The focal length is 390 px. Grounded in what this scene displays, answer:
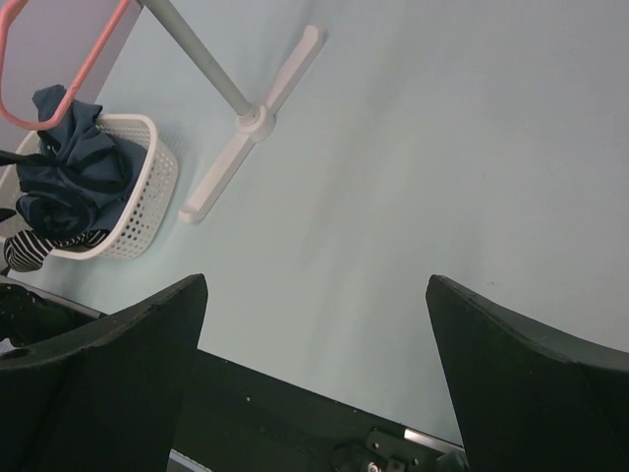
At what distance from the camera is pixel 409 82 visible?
20.91 inches

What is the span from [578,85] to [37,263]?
2.531ft

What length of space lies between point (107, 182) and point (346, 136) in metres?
0.377

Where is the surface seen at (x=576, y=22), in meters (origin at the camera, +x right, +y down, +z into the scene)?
(0.319, -0.268, 0.470)

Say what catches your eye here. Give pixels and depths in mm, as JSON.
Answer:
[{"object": "basket", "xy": [147, 187], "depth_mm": 562}]

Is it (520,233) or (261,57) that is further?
(261,57)

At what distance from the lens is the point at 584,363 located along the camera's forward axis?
0.065 m

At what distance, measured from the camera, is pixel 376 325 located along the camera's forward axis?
1.423ft

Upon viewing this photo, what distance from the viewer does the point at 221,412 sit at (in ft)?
1.530

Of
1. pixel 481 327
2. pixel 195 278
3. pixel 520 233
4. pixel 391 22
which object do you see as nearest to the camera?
pixel 481 327

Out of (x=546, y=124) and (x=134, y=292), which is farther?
(x=134, y=292)

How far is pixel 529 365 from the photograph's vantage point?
3.06 inches

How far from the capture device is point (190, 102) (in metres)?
0.694

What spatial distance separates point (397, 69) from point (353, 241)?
264 mm

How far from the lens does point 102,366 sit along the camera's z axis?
0.262 ft

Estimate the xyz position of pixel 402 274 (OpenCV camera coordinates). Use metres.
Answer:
(0.096, 0.042, 0.443)

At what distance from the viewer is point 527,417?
0.257 ft

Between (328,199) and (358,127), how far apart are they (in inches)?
4.45
